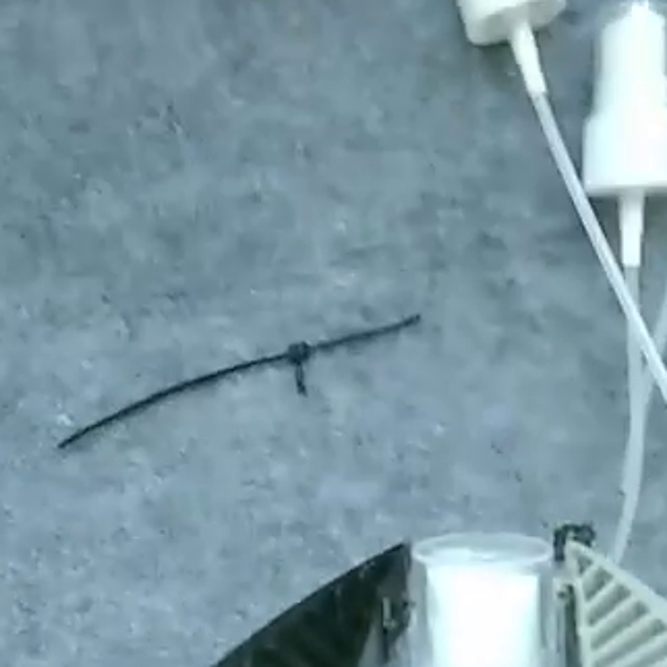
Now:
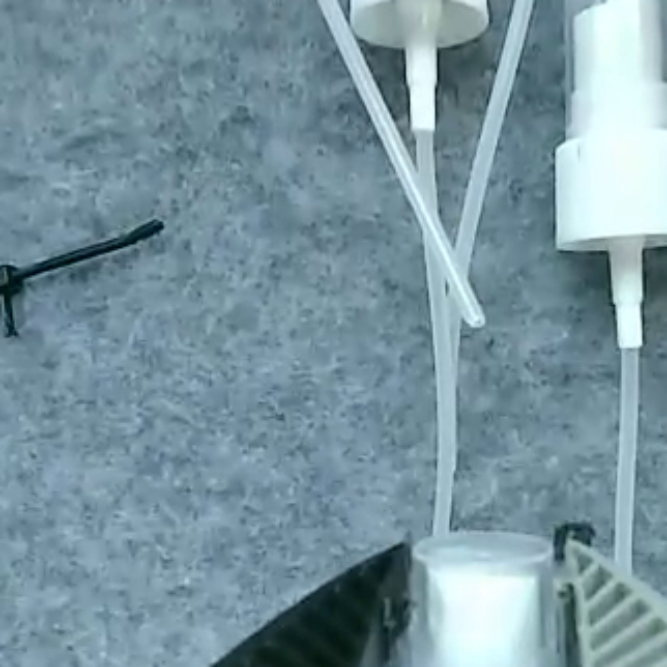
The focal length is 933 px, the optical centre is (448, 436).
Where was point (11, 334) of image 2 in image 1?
[300, 390]
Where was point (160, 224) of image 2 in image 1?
[419, 315]
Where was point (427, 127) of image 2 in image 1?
[635, 264]
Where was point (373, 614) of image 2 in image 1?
on the gripper
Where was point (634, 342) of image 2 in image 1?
out of view
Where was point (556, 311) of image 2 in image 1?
out of view
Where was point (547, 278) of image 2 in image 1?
out of view
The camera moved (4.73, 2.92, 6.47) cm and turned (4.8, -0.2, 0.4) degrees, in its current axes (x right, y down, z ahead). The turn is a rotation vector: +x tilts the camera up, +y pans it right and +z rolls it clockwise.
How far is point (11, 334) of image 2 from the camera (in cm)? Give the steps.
Same point in image 1: (300, 390)
Lens distortion: small
Without the rotation = (300, 390) rotated by (-4.8, 0.2, -0.4) degrees = (303, 469)
Parallax in x = 303 - 11 = 292 px
Pixels from centre = 303 - 448 = -145 px
Depth = (focal length * move right - pixels from centre * move ahead) / parallax = (933 * 4.73 - (-145) * 6.47) / 292 = (4413.09 - (-938.15)) / 292 = 5351.24 / 292 = 18.3 cm
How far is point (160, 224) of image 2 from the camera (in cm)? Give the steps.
Same point in image 1: (419, 315)
Lens distortion: small
Without the rotation = (419, 315) rotated by (-4.8, 0.2, -0.4) degrees = (422, 394)
Parallax in x = 422 - 160 = 262 px
Pixels from centre = 422 - 448 = -26 px
Depth = (focal length * move right - pixels from centre * move ahead) / parallax = (933 * 4.73 - (-26) * 6.47) / 262 = (4413.09 - (-168.22)) / 262 = 4581.31 / 262 = 17.5 cm
